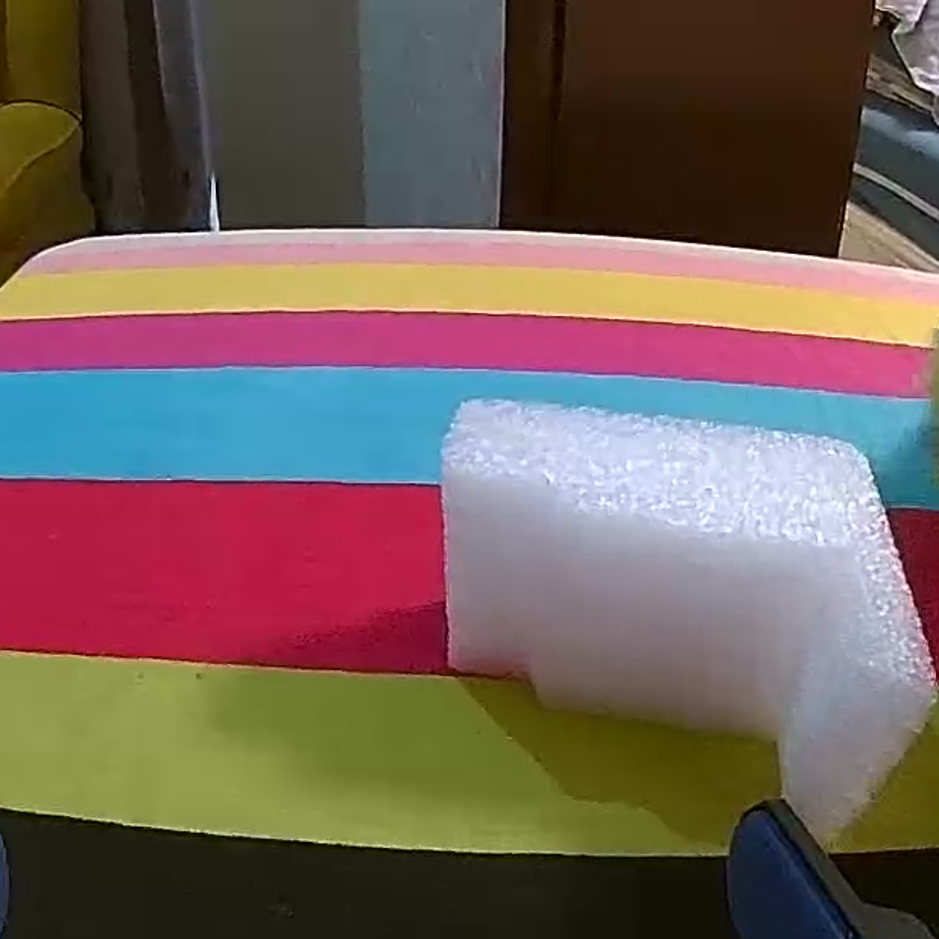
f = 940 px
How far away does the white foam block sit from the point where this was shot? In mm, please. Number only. 154
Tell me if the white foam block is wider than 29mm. yes
